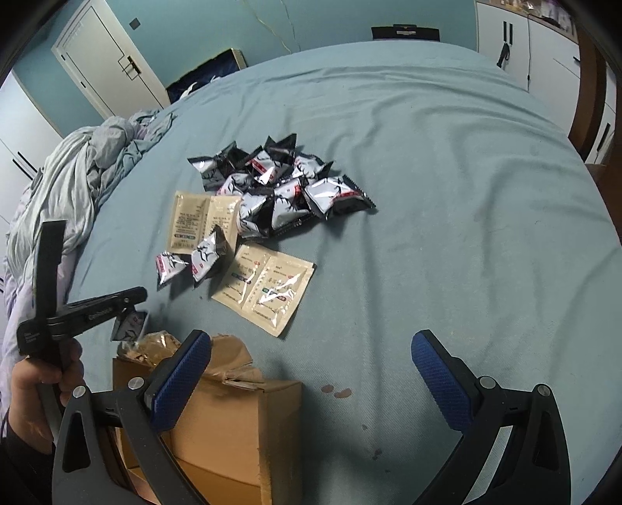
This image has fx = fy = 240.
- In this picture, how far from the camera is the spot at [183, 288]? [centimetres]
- 26.4 cm.
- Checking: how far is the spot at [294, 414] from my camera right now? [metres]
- 0.158 m.
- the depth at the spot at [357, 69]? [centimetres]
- 42.1 cm.
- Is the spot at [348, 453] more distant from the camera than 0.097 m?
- Yes.
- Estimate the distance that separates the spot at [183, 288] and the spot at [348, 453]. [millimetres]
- 252 mm.
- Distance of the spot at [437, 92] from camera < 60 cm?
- Yes.
